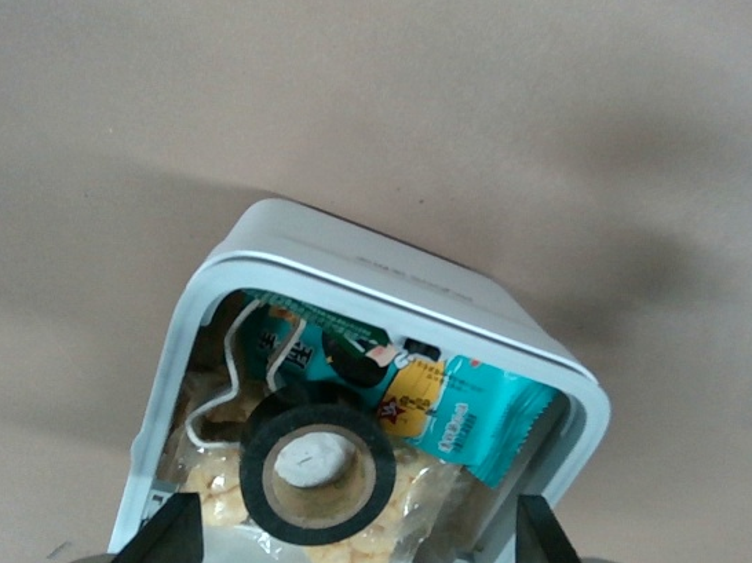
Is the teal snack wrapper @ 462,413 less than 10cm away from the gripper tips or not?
yes
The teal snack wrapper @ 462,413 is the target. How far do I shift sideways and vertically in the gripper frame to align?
3.5cm right, then 3.0cm up
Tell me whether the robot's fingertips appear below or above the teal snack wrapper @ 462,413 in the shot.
below
